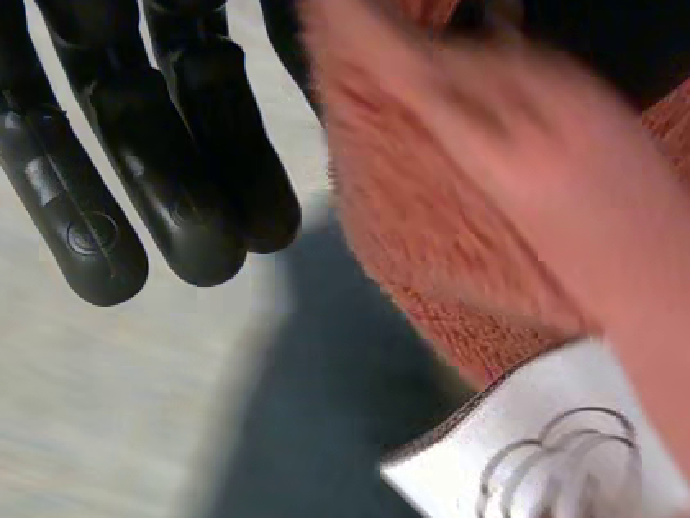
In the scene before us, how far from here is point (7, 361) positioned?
545 mm

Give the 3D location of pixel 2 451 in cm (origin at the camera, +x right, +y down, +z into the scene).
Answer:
(-31.2, 17.6, 54.8)

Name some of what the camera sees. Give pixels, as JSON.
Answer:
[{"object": "towel", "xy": [489, 207]}]

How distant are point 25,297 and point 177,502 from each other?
9.97 inches

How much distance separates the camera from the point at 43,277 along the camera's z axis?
1.815 feet

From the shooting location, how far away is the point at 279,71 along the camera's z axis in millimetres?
633

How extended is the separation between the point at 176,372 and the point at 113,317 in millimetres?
82

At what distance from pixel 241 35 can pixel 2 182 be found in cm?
25.9

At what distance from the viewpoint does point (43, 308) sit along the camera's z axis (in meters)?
0.56

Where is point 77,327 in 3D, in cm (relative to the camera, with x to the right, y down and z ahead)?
(-24.6, 6.3, 56.9)

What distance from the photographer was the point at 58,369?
56.4 centimetres

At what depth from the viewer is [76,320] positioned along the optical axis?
56.8 centimetres

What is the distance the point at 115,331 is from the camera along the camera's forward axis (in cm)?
58.4

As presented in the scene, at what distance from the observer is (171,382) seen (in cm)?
61.0
